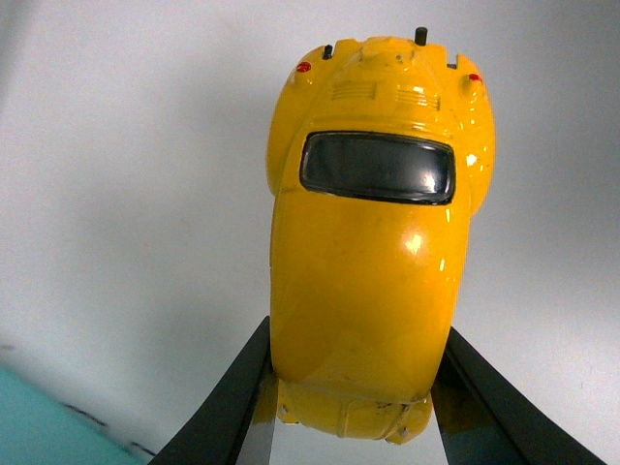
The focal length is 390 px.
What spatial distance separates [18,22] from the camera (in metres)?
0.25

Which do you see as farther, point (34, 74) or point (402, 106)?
point (34, 74)

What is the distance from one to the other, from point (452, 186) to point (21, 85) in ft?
1.02

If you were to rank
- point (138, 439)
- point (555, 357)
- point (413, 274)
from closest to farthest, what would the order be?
point (413, 274)
point (555, 357)
point (138, 439)

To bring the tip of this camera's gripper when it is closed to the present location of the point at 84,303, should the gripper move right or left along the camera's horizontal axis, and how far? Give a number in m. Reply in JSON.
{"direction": "left", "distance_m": 0.153}

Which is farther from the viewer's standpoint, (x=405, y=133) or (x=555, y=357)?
(x=555, y=357)

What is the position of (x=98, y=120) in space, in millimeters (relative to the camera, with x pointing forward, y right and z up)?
(247, -136, 76)

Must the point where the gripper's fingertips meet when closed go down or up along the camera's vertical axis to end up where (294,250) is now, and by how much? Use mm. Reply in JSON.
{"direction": "up", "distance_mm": 19}

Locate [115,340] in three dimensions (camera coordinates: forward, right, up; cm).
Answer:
(23.9, -12.1, -6.4)

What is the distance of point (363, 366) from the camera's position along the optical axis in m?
0.08

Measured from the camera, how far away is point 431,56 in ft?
0.26

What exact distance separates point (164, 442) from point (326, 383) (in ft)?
0.64

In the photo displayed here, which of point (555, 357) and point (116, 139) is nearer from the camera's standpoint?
point (555, 357)

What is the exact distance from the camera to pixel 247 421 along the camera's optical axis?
6.5cm

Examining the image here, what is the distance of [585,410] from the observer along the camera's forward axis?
17.2cm

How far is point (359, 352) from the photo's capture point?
0.245ft

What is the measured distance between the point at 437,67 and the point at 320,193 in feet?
0.12

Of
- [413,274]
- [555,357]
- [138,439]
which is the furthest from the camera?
[138,439]

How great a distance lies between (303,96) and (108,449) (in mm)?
254

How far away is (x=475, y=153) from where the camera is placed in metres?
0.08

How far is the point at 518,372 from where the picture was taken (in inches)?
7.03

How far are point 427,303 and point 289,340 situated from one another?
0.092 feet

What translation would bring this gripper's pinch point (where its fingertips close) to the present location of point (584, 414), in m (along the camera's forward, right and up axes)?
(0.071, 0.115, -0.058)

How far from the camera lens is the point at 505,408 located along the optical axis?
68 millimetres

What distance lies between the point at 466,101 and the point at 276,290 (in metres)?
0.05

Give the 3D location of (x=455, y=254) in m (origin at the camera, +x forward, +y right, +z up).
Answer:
(0.072, 0.027, -0.003)

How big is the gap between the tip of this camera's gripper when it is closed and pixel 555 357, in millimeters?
132
